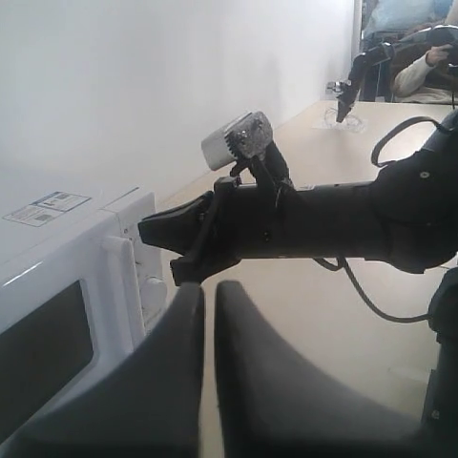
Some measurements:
Query: how far is the microwave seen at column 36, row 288 off the gripper centerline, left or right, in cm? Count right as positive.
Result: -17.6
Query: Looking at this photo, what's the depth of the microwave, in cm?
Result: 47.6
